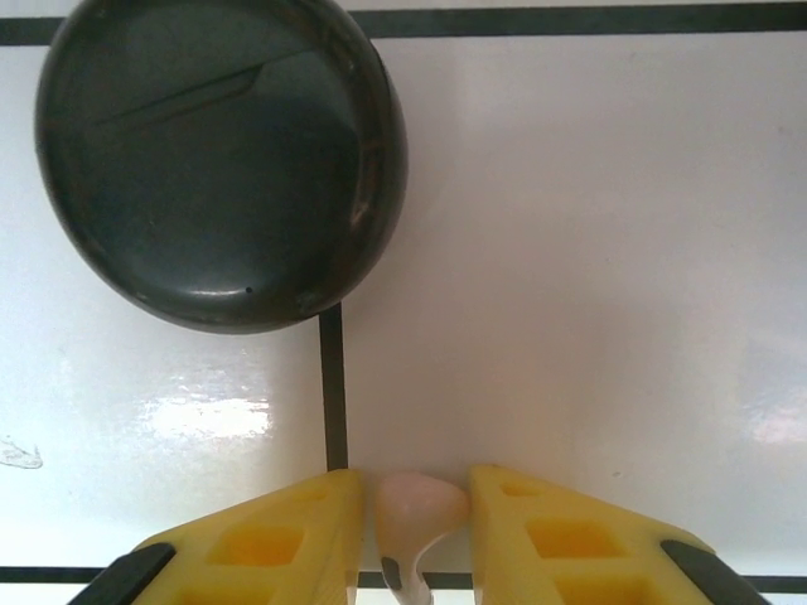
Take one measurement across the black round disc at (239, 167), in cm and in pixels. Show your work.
Physical span ≈ 4.8 cm
Edges: (40, 167), (406, 167)
Span in pixels = 406 - 40 = 366 px
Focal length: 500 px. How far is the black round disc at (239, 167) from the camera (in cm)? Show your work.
Depth = focal length * physical span / span in pixels = 500 * 4.8 / 366 = 6.6 cm
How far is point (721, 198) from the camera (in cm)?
7.9
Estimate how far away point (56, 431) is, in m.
0.09
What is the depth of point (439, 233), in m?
0.08
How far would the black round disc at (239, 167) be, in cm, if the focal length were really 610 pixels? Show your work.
Depth = focal length * physical span / span in pixels = 610 * 4.8 / 366 = 8.0 cm
